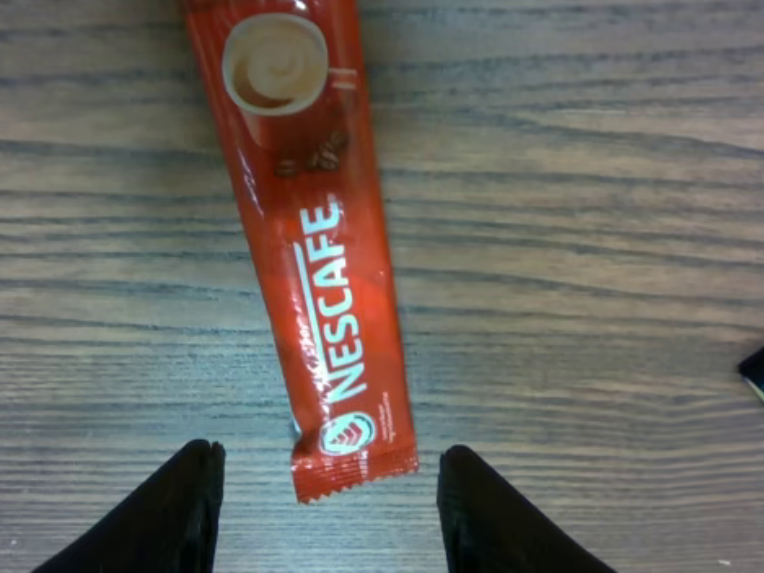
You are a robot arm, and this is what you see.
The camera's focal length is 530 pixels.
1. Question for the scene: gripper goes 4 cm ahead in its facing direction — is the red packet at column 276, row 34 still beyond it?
Nope
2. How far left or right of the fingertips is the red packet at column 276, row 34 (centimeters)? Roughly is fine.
Left 1 cm
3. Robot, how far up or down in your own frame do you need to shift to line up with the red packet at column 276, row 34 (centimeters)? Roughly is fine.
Up 7 cm
